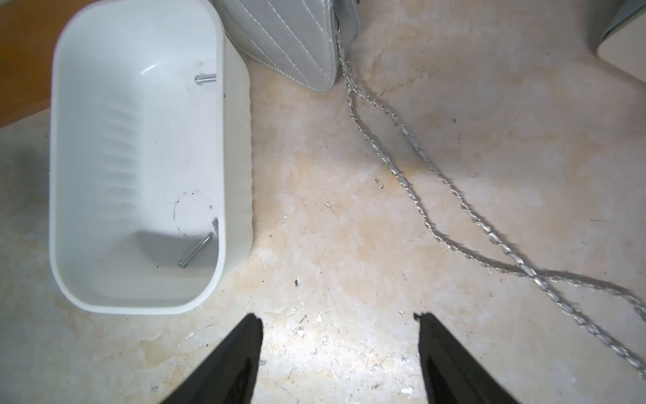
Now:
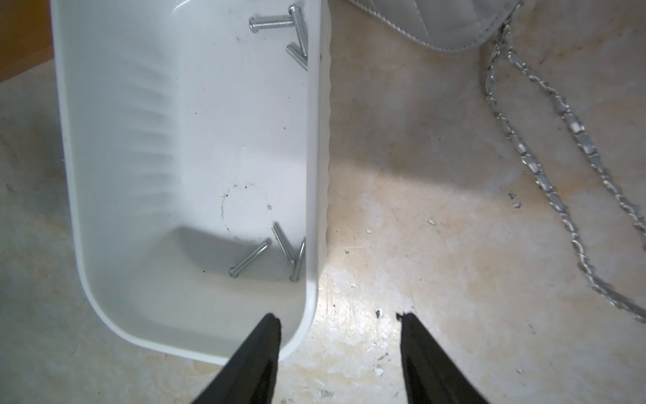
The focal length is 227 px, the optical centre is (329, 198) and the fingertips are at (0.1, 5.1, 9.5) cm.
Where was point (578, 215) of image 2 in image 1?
[419, 189]
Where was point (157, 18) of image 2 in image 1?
[129, 77]
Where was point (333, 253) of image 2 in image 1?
[260, 237]
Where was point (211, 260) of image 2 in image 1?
[164, 255]
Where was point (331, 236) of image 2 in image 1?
[257, 224]
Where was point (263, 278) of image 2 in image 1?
[206, 265]
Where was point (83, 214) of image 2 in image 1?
[58, 213]
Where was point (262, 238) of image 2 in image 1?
[205, 232]
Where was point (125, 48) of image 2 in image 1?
[103, 98]
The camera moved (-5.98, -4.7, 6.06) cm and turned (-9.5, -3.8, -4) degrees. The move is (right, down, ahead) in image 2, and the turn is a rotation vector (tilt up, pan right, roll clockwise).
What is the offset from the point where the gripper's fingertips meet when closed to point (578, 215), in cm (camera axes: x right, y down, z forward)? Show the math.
Match in image 1: (419, 189)
Lens distortion: small
With the camera's turn undone = (419, 189) rotated by (9.5, 3.8, 4) degrees = (441, 157)
Shift in x = 441 - 578 = -137 px
Pixels from centre = 441 - 329 = 112 px
Depth = (focal length * move right - pixels from centre * move ahead) / shift = (227 * (-5.98) - 112 * 6.06) / (-137) = (-1357.46 - 678.72) / (-137) = -2036.18 / (-137) = 14.9 cm
Right of the camera = (x - centre x) * depth / focal length = (578 - 329) * 14.9 / 227 = 16.3 cm
Down from the camera = (y - centre y) * depth / focal length = (215 - 198) * 14.9 / 227 = 1.1 cm
Offset = (right, down, depth) - fingertips = (16.3, 1.1, 14.9) - (0.1, 5.1, 9.5) = (16.2, -4.0, 5.4) cm
If I closed now, would that point be between the fingertips? no
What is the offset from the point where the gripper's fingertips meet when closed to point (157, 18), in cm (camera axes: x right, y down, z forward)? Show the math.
Match in image 1: (129, 77)
Lens distortion: small, but non-square pixels can throw off triangulation
Depth by eye ≈ 18.2 cm
Right of the camera ≈ -14.0 cm
Down from the camera ≈ -13.5 cm
Offset = (right, down, depth) - fingertips = (-14.0, -13.5, 18.2) - (0.1, 5.1, 9.5) = (-14.1, -18.6, 8.7) cm
If I closed now, would that point be between the fingertips? no
